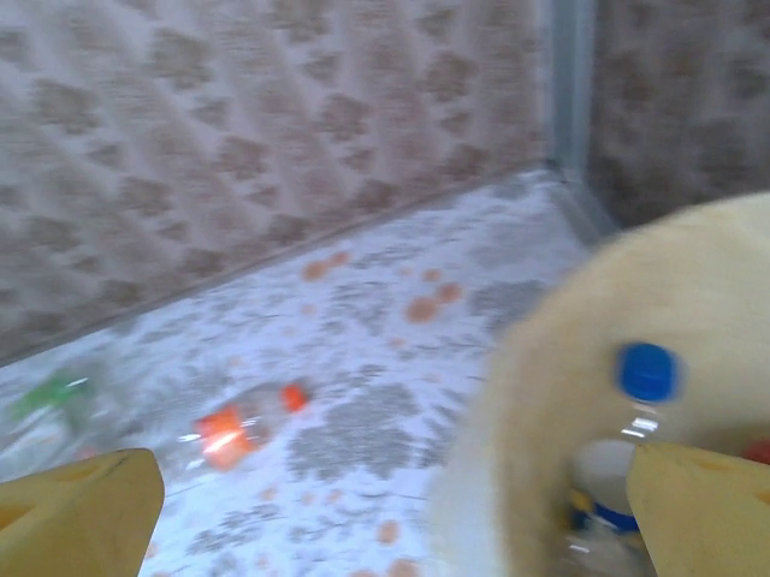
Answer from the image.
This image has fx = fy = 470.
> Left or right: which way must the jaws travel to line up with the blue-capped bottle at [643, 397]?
right
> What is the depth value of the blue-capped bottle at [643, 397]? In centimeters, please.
24.4 cm
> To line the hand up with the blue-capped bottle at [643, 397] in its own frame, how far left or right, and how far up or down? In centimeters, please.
13.3 cm right; 8.3 cm down
